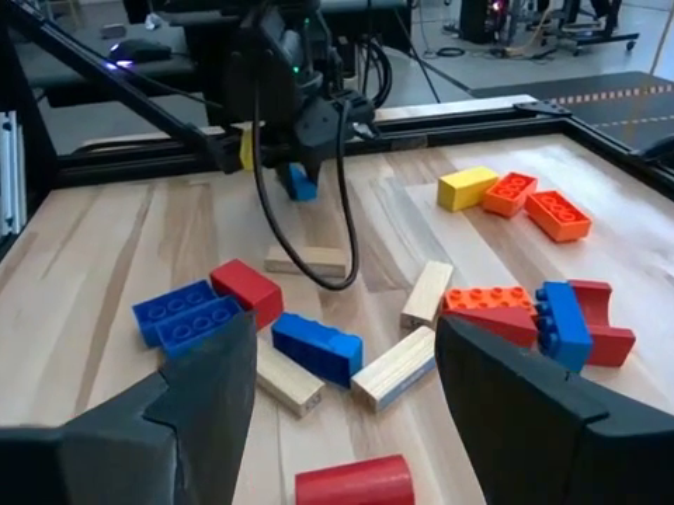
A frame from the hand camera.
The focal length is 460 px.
Operator: In pixel coordinates with the origin at the top-left and y increasing downward, which has the smaller y value: the red block at (367,483) or the blue block at (323,349)?
Robot: the blue block
Operator: After the wrist spins the camera half a turn around its viewing axis, where would the small yellow block at (464,187) be relative to the blue block at (323,349): left or right?
Robot: left
Operator: Which side of the gripper, left or right, faces toward the small yellow block at (464,187) in the camera image?
Robot: right
